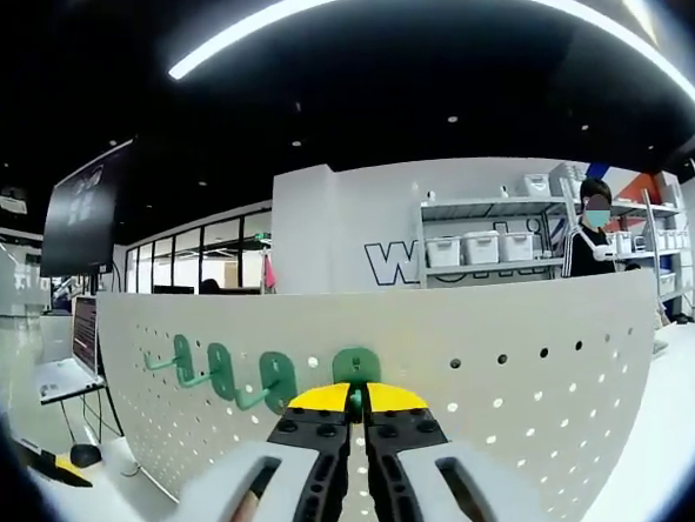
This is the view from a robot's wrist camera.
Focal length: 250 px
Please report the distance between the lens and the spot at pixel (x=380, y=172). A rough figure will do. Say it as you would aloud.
two hundred seventy-six centimetres
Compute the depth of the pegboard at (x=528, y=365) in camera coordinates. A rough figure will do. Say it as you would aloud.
ten centimetres
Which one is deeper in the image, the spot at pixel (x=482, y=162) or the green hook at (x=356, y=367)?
the spot at pixel (x=482, y=162)
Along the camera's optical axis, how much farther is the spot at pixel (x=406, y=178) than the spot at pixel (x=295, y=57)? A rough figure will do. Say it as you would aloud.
one hundred eighteen centimetres
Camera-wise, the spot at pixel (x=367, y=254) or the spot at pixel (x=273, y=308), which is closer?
the spot at pixel (x=273, y=308)
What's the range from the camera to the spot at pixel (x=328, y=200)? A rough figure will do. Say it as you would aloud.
two hundred seventy-six centimetres
